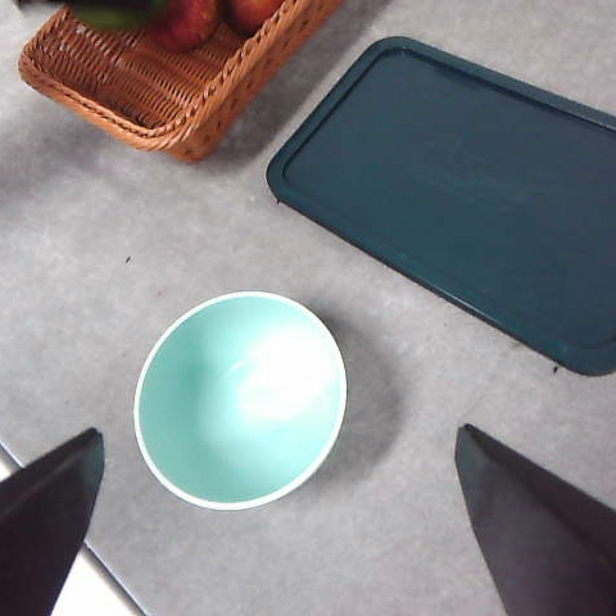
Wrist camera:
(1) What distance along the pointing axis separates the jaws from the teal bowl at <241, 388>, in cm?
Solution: 22.5cm
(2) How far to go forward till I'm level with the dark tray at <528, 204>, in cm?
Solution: 26.6cm
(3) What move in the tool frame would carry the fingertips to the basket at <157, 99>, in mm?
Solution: left: 103mm, up: 58mm, forward: 416mm
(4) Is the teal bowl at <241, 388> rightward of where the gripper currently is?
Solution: no
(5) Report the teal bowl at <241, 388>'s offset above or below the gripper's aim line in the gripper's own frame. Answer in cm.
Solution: down: 11.3cm
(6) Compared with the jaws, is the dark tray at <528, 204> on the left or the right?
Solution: right
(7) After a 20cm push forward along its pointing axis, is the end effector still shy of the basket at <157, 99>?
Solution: yes
